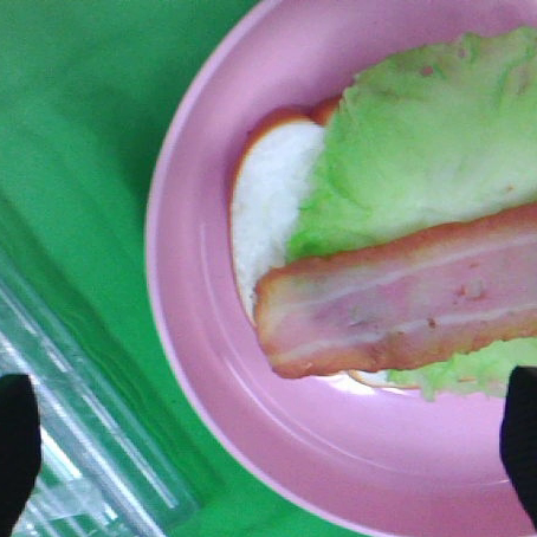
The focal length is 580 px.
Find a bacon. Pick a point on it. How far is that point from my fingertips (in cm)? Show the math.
Where the fingertips would meet: at (269, 411), depth ≈ 12.1 cm
Bacon: at (461, 290), depth ≈ 18.6 cm
Forward = object depth − fingertip depth = 18.6 − 12.1 = 6.5 cm
Right of the fingertips ≈ 6.1 cm
Down from the fingertips ≈ -2.1 cm
Distance = √(forward² + right² + down²) = √(6.5² + 6.1² + (-2.1)²) = 9.2 cm
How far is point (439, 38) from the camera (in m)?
0.19
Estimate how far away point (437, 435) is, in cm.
22.9
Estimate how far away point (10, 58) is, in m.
0.21
